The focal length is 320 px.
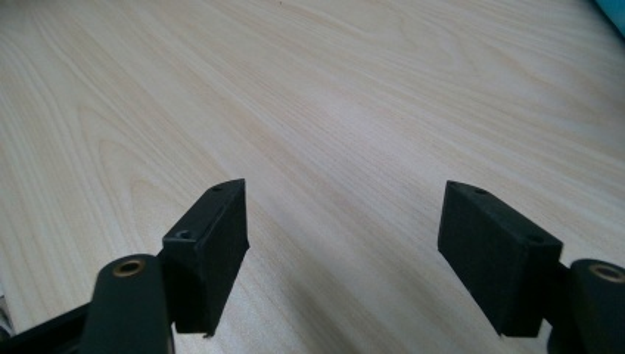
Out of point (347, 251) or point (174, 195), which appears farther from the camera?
point (174, 195)

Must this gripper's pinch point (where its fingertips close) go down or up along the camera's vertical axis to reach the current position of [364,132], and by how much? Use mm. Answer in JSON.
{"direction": "up", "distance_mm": 29}

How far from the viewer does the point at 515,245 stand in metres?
0.066

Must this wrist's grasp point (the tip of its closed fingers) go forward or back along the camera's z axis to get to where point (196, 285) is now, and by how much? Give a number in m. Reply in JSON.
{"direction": "back", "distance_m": 0.045}

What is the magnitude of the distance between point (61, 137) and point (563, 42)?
0.287m

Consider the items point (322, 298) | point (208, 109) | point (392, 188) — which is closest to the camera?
point (322, 298)

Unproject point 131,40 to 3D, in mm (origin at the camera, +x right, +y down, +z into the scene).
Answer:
(-133, -101, 235)

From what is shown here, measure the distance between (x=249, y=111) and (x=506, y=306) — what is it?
5.79 inches

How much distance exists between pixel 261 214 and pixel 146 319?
0.297ft

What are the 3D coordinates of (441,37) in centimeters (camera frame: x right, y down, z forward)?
(7.5, -8.1, 18.5)

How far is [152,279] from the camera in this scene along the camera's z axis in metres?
0.060

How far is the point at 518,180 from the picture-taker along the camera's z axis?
132mm

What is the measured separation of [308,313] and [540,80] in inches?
6.13

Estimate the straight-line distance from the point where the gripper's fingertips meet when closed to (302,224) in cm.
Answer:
3.0

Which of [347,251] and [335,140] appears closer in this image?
[347,251]

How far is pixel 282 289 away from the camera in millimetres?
123

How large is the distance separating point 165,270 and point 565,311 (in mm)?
79

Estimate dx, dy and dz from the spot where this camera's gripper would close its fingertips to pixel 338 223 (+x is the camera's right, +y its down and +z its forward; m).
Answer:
(0.002, 0.013, 0.021)

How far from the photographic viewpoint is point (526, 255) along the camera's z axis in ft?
0.208

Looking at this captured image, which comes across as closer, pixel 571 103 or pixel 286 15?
pixel 571 103

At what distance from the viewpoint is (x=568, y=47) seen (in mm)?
166

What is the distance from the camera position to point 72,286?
13.6cm

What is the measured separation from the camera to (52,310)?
0.431 ft

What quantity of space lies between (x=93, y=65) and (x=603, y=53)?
30.8 cm

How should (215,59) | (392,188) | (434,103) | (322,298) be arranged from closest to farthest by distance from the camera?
(322,298) → (392,188) → (434,103) → (215,59)

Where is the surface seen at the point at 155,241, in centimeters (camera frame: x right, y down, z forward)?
(-7.0, 2.9, 14.2)

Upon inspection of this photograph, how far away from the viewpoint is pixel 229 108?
18.1cm
